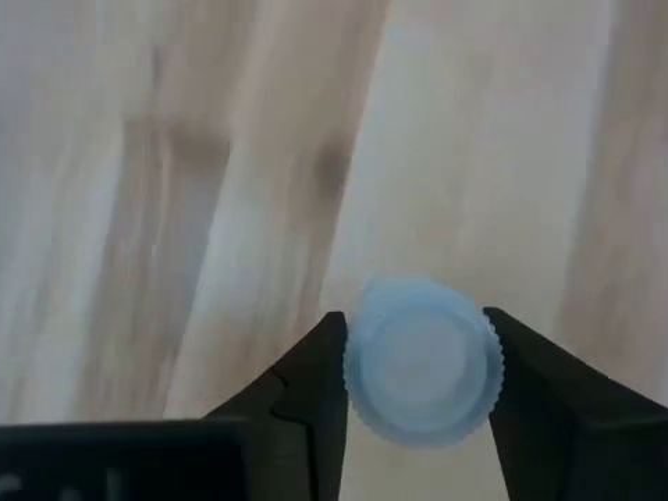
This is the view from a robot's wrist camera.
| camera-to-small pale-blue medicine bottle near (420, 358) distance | 8.4 centimeters |
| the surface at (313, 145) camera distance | 16.8 centimeters |
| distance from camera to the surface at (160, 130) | 17.0 centimeters |
